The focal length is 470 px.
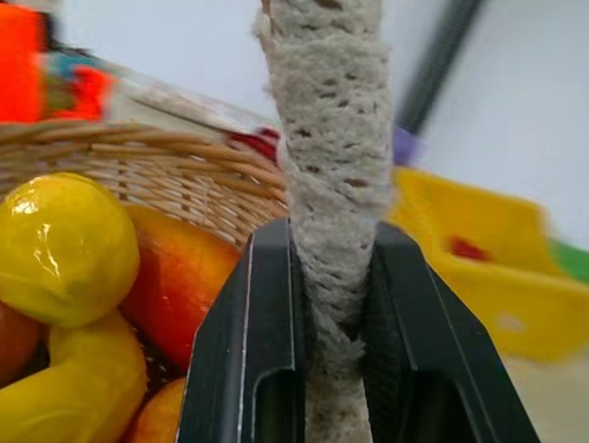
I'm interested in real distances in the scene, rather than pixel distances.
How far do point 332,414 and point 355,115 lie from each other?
0.050 m

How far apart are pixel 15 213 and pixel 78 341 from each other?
0.147ft

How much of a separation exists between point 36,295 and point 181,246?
2.20 inches

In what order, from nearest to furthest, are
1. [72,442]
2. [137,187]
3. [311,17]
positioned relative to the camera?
1. [311,17]
2. [72,442]
3. [137,187]

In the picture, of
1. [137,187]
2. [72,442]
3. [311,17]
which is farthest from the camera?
[137,187]

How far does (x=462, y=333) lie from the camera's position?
6.3 centimetres

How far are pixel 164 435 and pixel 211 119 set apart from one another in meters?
0.446

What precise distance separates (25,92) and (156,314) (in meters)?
0.209

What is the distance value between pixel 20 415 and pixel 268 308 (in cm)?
9.9

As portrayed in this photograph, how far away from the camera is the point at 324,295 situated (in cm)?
7.0

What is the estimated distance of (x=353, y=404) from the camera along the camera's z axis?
3.11 inches

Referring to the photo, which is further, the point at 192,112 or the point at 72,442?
the point at 192,112

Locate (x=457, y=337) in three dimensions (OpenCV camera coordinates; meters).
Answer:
(0.021, 0.015, 0.063)

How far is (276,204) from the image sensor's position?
224 millimetres

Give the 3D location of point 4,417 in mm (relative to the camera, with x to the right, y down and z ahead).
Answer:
(-76, 51, 118)

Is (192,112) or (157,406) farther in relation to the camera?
(192,112)

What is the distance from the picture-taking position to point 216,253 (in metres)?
0.182

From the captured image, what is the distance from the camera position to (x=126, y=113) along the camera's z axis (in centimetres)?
49.9

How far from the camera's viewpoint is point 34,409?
12.3 centimetres

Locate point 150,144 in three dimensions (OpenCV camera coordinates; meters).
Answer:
(-0.070, -0.037, 0.222)

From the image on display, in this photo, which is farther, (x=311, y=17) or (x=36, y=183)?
(x=36, y=183)

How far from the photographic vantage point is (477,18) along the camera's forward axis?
0.727 meters

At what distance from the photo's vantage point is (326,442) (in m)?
0.083
